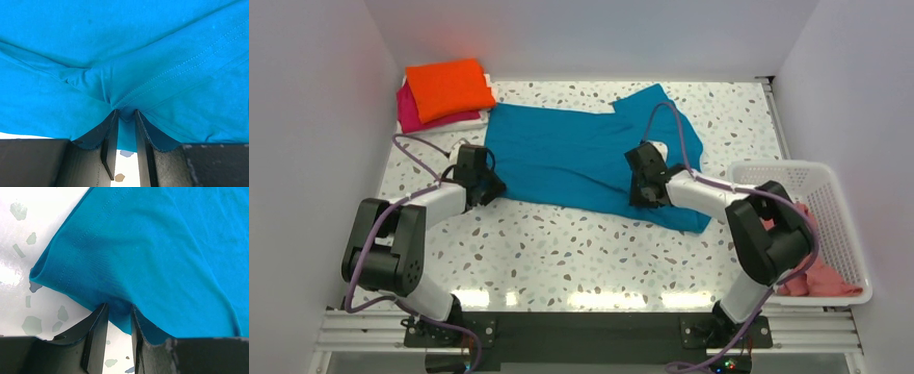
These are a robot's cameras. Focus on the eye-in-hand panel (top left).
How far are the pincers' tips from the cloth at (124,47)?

Approx. 2.5 inches

